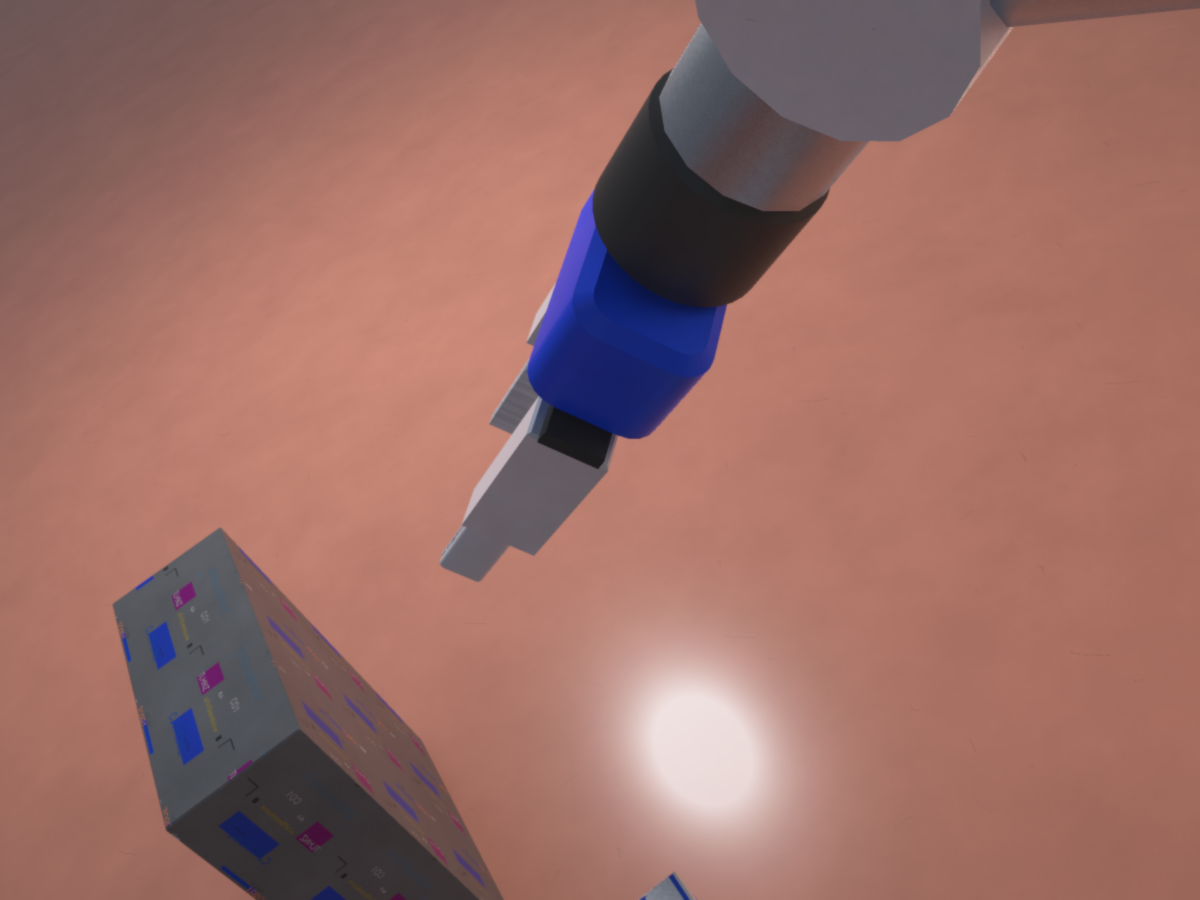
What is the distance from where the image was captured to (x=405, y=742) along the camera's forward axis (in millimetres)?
675

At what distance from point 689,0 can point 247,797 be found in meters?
1.053

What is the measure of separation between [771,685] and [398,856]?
21.9 centimetres

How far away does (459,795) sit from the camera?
690 mm

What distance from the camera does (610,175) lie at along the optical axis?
0.330m

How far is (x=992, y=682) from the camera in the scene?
59.9 centimetres

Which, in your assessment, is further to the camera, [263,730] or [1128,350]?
[1128,350]

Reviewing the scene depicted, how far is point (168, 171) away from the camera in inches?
64.12

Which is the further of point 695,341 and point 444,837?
point 444,837

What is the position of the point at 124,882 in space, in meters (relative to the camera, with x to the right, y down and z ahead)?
(-0.291, 0.265, 0.753)

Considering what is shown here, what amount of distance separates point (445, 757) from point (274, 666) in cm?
22.2

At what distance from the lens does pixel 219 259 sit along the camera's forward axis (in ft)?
4.445

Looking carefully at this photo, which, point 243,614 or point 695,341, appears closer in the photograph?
point 695,341

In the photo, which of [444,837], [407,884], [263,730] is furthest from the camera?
[444,837]

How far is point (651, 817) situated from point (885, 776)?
121 mm

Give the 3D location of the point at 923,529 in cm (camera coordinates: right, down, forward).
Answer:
(18.0, 4.4, 68.2)

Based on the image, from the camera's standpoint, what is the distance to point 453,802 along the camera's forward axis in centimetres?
68.6

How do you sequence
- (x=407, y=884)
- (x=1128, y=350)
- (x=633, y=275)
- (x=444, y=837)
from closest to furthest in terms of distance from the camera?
(x=633, y=275), (x=407, y=884), (x=444, y=837), (x=1128, y=350)

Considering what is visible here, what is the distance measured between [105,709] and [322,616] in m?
0.180

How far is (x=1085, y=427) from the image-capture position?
0.684m

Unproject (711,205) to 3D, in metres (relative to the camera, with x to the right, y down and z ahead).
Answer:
(0.028, -0.060, 0.303)

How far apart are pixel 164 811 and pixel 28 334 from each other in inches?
43.82

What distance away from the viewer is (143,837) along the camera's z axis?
77.3 centimetres
